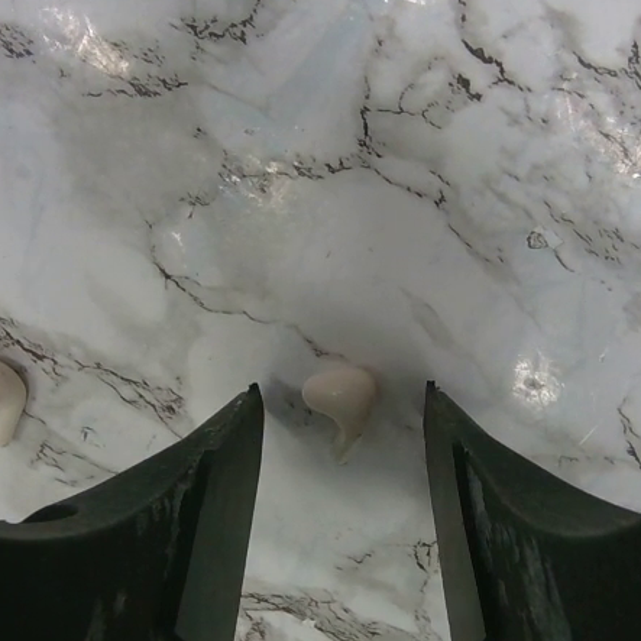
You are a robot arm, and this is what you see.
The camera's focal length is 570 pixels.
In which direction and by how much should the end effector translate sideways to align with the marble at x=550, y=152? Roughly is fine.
right by 5 centimeters

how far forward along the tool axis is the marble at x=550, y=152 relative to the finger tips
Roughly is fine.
3 centimeters

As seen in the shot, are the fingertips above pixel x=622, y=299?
no

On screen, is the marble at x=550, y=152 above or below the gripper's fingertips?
above

